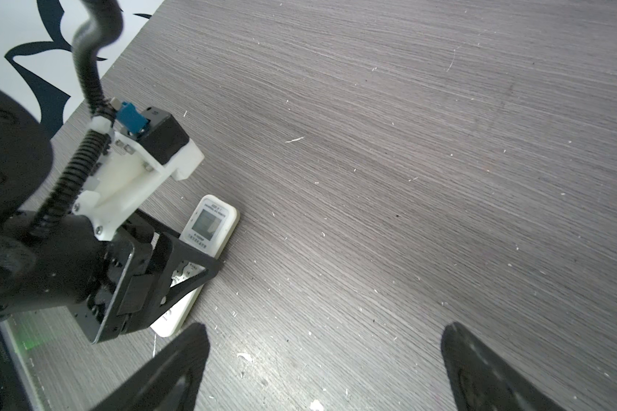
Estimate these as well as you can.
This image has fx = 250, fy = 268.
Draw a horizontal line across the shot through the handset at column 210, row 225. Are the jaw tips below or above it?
below
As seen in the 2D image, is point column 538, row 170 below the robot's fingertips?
no
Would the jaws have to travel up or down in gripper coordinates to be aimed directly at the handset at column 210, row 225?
down
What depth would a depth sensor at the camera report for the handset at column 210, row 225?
10.4 in
